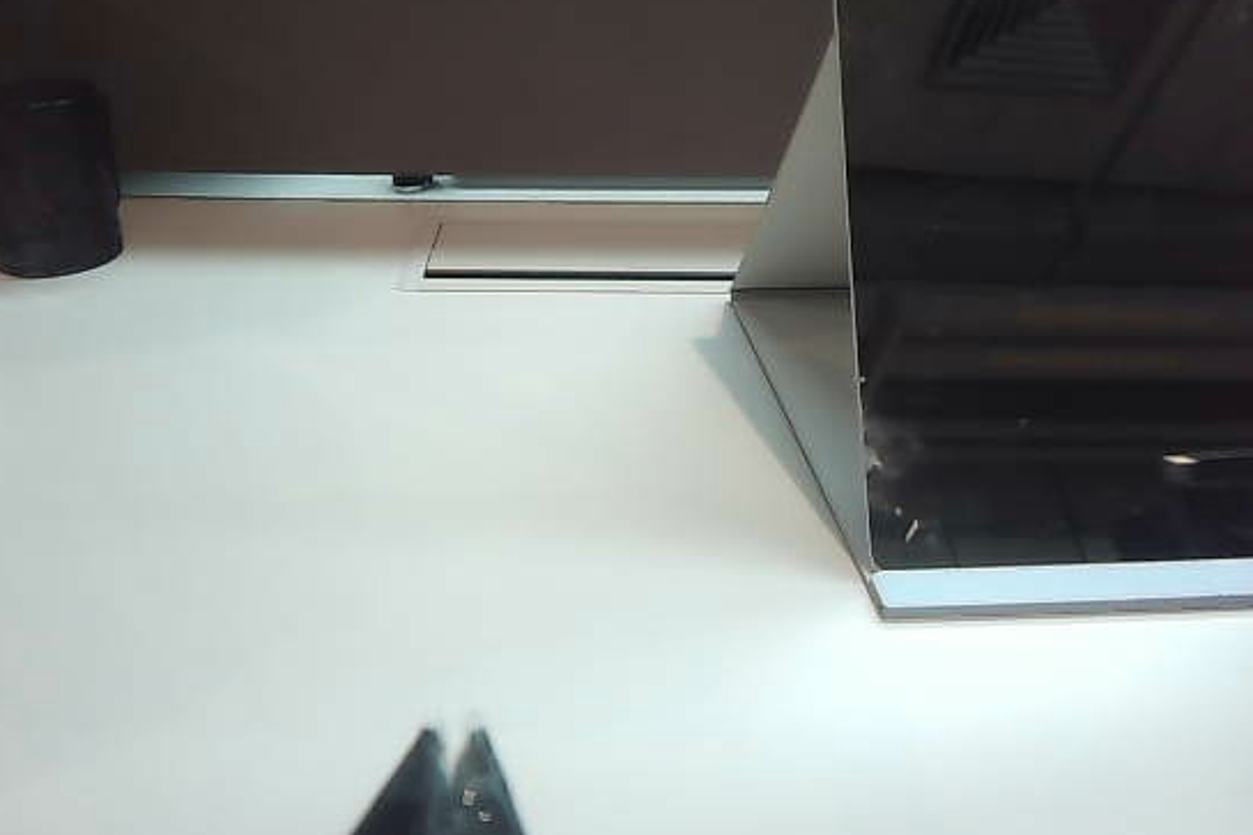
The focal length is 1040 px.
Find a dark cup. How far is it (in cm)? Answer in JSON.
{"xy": [40, 173], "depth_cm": 57.4}
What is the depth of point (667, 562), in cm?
37.3
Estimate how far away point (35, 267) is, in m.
0.593
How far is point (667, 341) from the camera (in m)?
0.528
